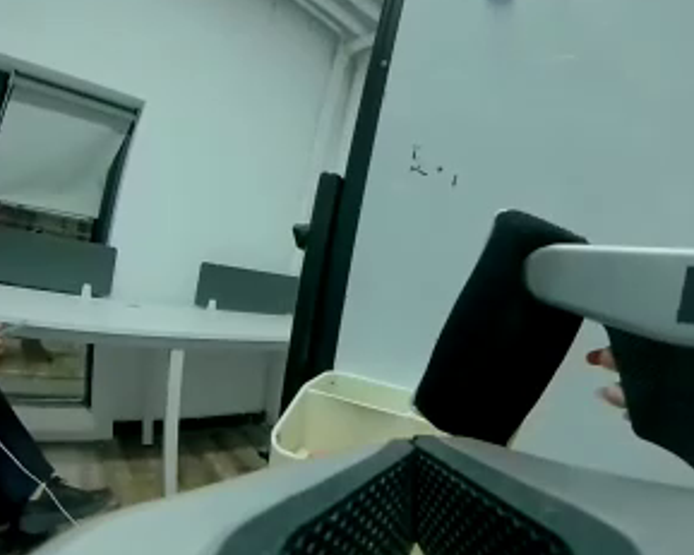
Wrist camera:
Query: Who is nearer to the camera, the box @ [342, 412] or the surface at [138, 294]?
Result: the box @ [342, 412]
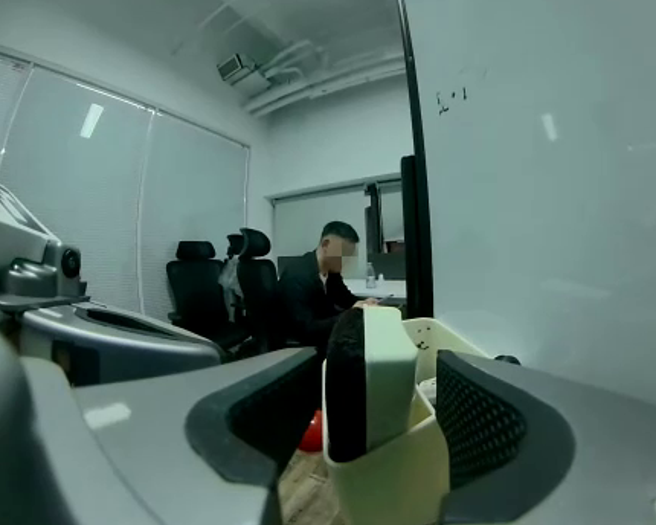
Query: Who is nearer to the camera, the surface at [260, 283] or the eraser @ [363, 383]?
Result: the eraser @ [363, 383]
